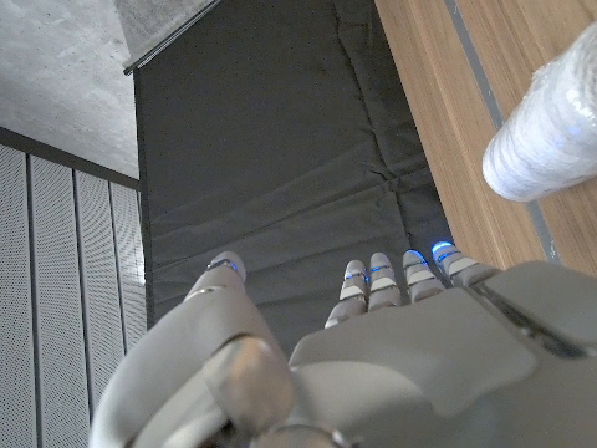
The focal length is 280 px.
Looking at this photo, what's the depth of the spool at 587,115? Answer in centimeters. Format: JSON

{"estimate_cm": 9.9}

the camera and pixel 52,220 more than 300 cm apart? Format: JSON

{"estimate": false}

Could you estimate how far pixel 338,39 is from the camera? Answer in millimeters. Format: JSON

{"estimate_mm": 730}

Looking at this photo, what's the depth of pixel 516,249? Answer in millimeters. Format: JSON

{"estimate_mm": 266}

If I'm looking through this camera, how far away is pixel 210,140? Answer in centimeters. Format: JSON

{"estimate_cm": 87.4}

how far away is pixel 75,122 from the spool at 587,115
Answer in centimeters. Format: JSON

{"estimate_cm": 171.7}

